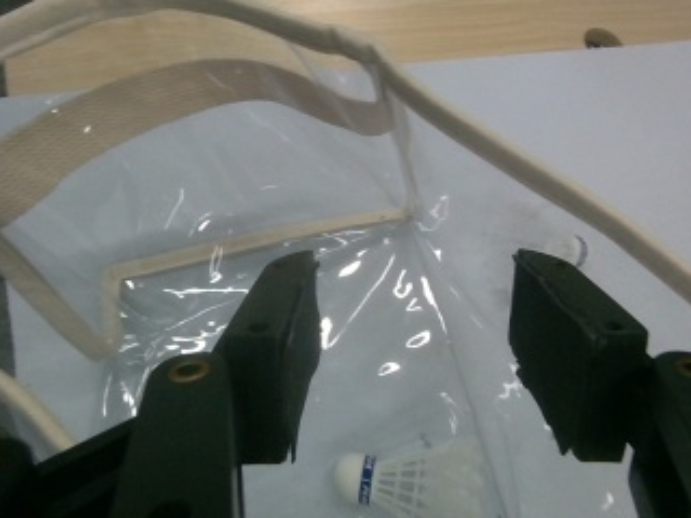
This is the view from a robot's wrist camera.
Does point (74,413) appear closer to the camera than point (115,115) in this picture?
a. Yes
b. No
b
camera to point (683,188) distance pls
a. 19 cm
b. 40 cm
b
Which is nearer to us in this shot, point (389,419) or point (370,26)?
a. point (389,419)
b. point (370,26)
a
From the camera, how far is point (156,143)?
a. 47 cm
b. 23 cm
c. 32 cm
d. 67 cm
c
